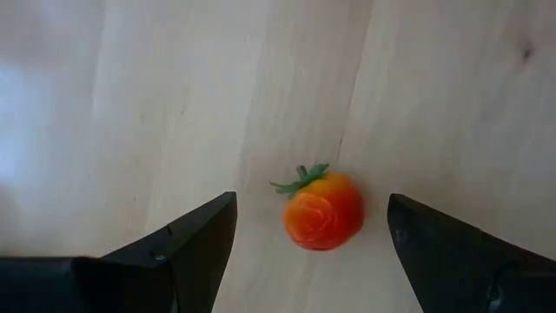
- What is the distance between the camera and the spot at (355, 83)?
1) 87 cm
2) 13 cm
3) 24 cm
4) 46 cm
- 2
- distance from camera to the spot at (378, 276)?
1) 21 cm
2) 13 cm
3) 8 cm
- 2
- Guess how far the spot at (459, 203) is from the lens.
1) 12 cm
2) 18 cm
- 1
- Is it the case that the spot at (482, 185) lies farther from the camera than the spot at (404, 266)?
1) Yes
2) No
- 1
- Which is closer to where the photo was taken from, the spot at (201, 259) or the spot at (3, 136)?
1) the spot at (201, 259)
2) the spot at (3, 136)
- 1
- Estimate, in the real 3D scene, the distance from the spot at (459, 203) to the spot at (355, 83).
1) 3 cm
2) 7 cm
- 2
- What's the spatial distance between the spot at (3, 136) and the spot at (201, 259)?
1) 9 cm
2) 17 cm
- 2
